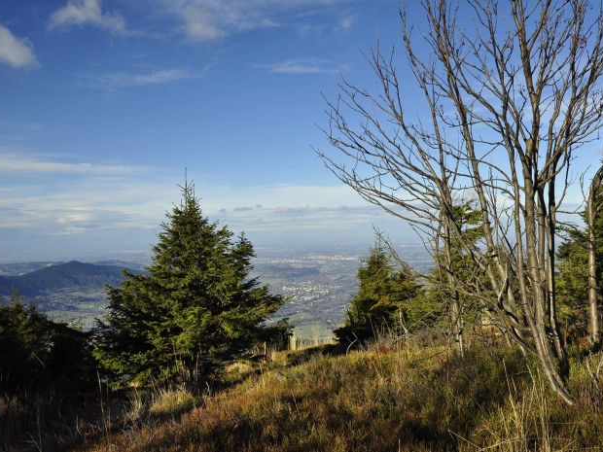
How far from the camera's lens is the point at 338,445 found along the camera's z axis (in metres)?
2.84

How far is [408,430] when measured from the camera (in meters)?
3.00

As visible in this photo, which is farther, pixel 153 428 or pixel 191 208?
pixel 191 208

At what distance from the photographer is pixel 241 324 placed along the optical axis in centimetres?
1143

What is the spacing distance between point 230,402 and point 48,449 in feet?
7.19

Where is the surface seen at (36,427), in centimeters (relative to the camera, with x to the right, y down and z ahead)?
(-500, 381, 696)

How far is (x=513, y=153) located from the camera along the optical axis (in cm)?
310

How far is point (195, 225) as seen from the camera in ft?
40.9

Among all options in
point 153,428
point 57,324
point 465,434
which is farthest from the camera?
point 57,324

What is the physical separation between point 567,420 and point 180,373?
10.5 meters

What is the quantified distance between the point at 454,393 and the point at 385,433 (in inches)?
47.7

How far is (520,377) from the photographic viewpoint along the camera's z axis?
3.91 m

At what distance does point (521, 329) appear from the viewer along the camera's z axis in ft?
9.97

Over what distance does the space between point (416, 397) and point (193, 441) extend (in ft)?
7.60

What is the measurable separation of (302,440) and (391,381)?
1901mm

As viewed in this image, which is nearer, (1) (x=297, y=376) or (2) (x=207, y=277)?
(1) (x=297, y=376)

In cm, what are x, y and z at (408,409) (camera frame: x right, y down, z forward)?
(108, 185, 353)

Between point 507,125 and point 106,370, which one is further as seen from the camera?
point 106,370

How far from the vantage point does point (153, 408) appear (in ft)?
19.3

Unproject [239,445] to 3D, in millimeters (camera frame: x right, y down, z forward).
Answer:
(-560, 2004, 3271)

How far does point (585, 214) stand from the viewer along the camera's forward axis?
4.27m

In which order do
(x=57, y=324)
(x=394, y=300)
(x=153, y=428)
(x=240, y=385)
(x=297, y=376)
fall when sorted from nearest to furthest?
(x=153, y=428), (x=297, y=376), (x=240, y=385), (x=57, y=324), (x=394, y=300)

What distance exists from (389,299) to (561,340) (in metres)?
15.3
